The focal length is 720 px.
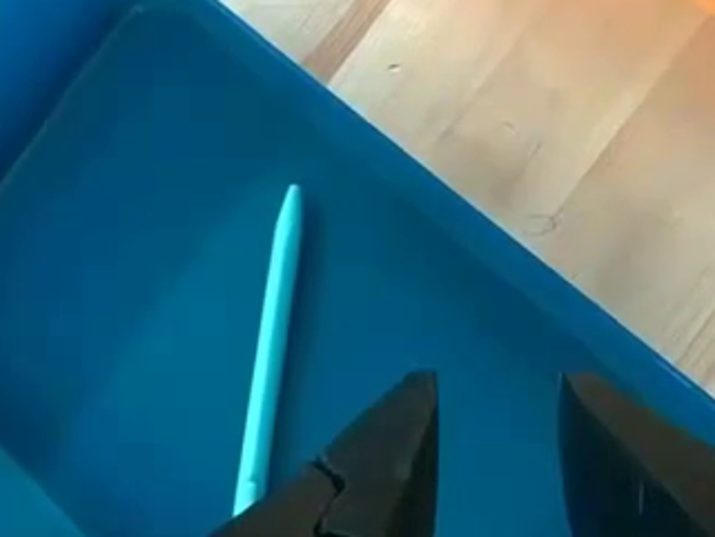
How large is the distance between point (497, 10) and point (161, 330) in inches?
6.25

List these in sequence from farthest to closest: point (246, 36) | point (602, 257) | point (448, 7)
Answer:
point (448, 7) > point (602, 257) > point (246, 36)

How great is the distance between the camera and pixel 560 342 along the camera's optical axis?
0.715 feet

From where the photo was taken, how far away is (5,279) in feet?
0.930

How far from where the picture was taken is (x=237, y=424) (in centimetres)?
25.0

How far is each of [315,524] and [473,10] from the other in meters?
0.209

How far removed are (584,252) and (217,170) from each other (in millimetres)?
129

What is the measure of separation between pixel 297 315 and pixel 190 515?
79mm

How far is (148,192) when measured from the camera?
0.875 ft

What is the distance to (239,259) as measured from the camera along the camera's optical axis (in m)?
0.254

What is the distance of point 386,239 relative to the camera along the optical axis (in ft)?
0.781

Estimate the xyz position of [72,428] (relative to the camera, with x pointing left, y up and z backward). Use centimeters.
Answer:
(10.1, -5.8, -27.1)

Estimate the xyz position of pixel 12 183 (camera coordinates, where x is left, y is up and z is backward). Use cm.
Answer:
(12.7, 3.1, -28.5)

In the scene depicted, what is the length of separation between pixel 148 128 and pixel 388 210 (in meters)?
0.095

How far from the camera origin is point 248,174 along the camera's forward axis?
0.255 meters

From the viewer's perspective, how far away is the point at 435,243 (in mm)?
233

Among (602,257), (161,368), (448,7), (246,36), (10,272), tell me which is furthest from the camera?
(10,272)

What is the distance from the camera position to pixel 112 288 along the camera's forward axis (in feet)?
0.883

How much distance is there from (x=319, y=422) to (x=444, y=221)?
0.255 feet

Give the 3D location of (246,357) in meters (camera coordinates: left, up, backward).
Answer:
(0.037, -0.030, -0.251)

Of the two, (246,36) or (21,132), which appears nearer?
(246,36)

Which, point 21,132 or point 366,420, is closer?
point 366,420

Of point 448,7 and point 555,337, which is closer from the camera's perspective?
point 555,337
